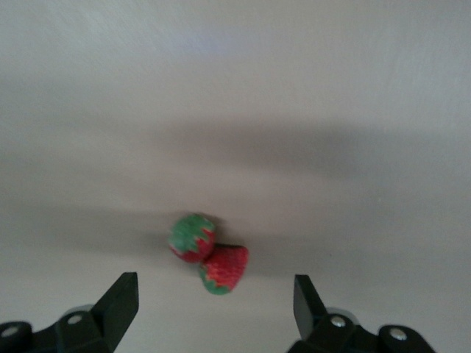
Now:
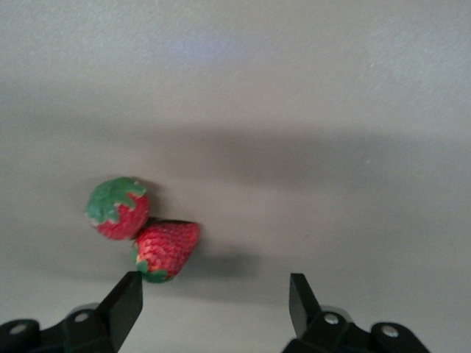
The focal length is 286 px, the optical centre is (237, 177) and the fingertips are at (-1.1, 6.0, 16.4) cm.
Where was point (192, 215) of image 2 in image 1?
[244, 242]
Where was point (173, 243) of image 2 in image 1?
[233, 265]
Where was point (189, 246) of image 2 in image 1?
[243, 266]
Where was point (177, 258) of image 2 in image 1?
[236, 276]
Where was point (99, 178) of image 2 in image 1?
[173, 213]
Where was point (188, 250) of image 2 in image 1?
[243, 269]
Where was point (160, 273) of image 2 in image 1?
[225, 287]
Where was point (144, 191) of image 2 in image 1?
[212, 226]
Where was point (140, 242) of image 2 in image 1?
[209, 264]
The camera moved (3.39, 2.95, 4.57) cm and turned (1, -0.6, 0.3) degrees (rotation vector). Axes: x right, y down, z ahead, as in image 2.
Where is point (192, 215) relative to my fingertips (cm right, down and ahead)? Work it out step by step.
Match in image 1: (244, 242)
Lens distortion: small
Without the rotation = (244, 242) rotated by (-1, 0.6, -0.3) degrees = (247, 247)
Parallax in x = 247 - 192 = 55 px
Pixels from centre = 247 - 237 = 10 px
Depth = (focal length × move right - pixels from centre × move ahead) / parallax = (286 × 3.39 - 10 × 4.57) / 55 = (969.54 - 45.7) / 55 = 923.84 / 55 = 16.8 cm
Right of the camera = (x - centre x) × depth / focal length = (192 - 237) × 16.8 / 286 = -2.6 cm
Down from the camera = (y - centre y) × depth / focal length = (215 - 177) × 16.8 / 286 = 2.2 cm
Offset = (right, down, depth) - fingertips = (-2.6, 2.2, 16.8) - (-1.1, 6.0, 16.4) = (-1.5, -3.8, 0.4) cm
Between the fingers? no
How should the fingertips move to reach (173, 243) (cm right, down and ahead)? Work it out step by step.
Match in image 1: (233, 265)
Lens distortion: small
Without the rotation = (233, 265) rotated by (-1, 0.6, -0.3) degrees = (236, 270)
Parallax in x = 236 - 173 = 63 px
Pixels from centre = 236 - 237 = -1 px
Depth = (focal length × move right - pixels from centre × move ahead) / parallax = (286 × 3.39 - (-1) × 4.57) / 63 = (969.54 - (-4.57)) / 63 = 974.11 / 63 = 15.5 cm
Right of the camera = (x - centre x) × depth / focal length = (173 - 237) × 15.5 / 286 = -3.5 cm
Down from the camera = (y - centre y) × depth / focal length = (243 - 177) × 15.5 / 286 = 3.6 cm
Offset = (right, down, depth) - fingertips = (-3.5, 3.6, 15.5) - (-1.1, 6.0, 16.4) = (-2.4, -2.4, -0.9) cm
Between the fingers? no
